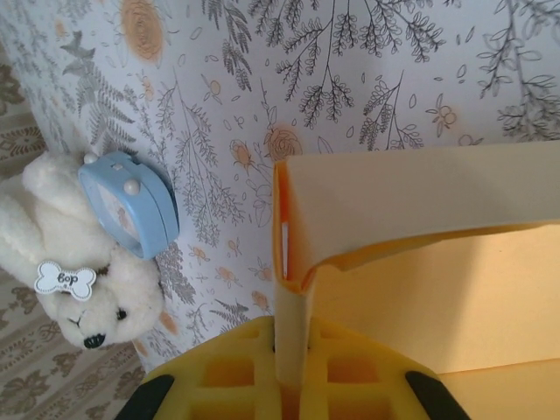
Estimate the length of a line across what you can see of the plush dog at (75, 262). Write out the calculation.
True size ≈ 21.7 cm
Edge pixels: (13, 177), (132, 339)
Apparent size = √((132 − 13)² + (339 − 177)²) = 201 px
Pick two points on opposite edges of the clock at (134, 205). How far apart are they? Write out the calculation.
True size ≈ 10.6 cm
Edge pixels: (85, 156), (171, 242)
Apparent size = √((171 − 85)² + (242 − 156)²) = 122 px
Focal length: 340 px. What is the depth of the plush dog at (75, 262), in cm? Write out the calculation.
Depth = focal length × true size ÷ apparent size = 340 × 21.7 ÷ 201 = 36.7 cm
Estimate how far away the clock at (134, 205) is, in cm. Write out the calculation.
Depth = focal length × true size ÷ apparent size = 340 × 10.6 ÷ 122 = 29.5 cm
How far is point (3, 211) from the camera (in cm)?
30.0
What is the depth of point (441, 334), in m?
0.15
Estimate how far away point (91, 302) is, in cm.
35.0
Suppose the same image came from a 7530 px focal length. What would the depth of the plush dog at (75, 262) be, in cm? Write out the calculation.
Depth = focal length × true size ÷ apparent size = 7530 × 21.7 ÷ 201 = 812.9 cm
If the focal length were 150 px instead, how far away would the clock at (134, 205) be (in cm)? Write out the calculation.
Depth = focal length × true size ÷ apparent size = 150 × 10.6 ÷ 122 = 13.0 cm
